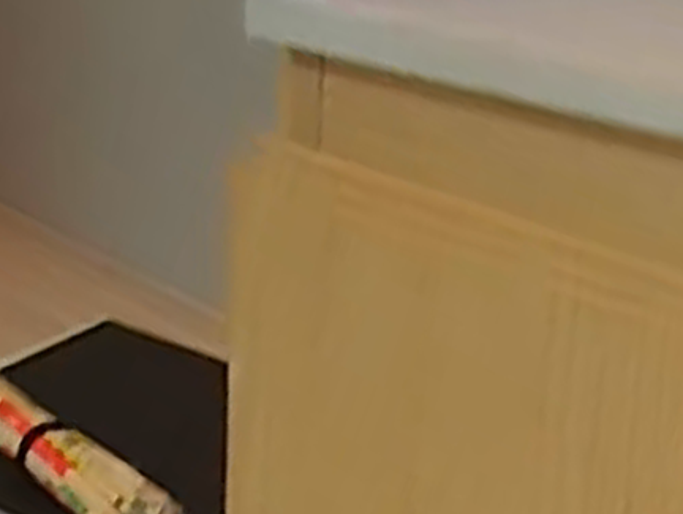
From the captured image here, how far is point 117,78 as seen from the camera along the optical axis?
1.667 m

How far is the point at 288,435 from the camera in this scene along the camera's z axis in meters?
0.387

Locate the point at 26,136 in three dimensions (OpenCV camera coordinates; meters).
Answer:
(-0.403, -0.152, 1.608)

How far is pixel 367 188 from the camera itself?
1.117 ft

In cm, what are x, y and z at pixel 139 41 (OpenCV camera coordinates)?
(-27.3, -28.8, 172.0)

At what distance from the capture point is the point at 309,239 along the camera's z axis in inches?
13.93

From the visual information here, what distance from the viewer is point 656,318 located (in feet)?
0.922

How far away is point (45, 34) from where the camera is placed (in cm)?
160.1

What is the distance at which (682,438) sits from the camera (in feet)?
0.910

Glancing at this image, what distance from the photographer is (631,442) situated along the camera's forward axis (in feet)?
0.945

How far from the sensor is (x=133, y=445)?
1.106 m

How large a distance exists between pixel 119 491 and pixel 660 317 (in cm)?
51.2

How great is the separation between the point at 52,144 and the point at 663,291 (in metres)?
1.412

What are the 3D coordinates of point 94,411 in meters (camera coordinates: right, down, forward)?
(-0.213, 0.133, 1.064)
